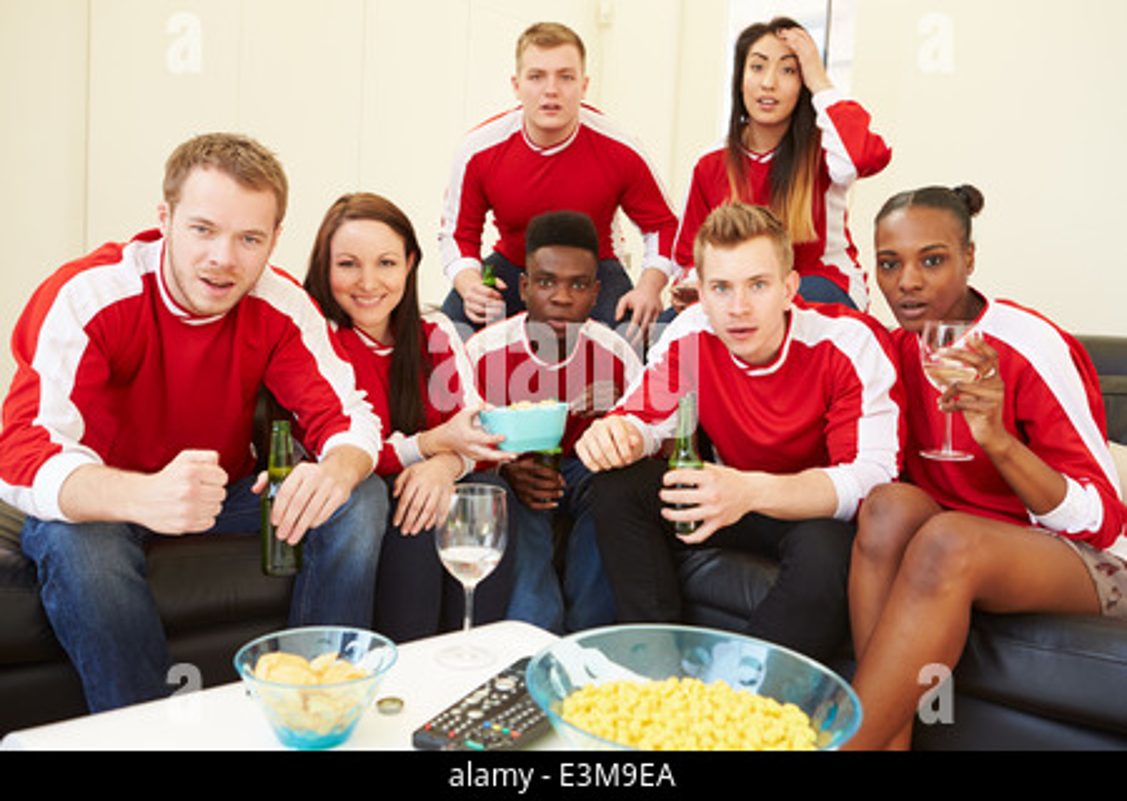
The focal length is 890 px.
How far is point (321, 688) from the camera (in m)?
0.98
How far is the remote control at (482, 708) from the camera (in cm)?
102.9
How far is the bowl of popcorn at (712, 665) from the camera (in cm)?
97.8
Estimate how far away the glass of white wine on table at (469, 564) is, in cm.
129.8
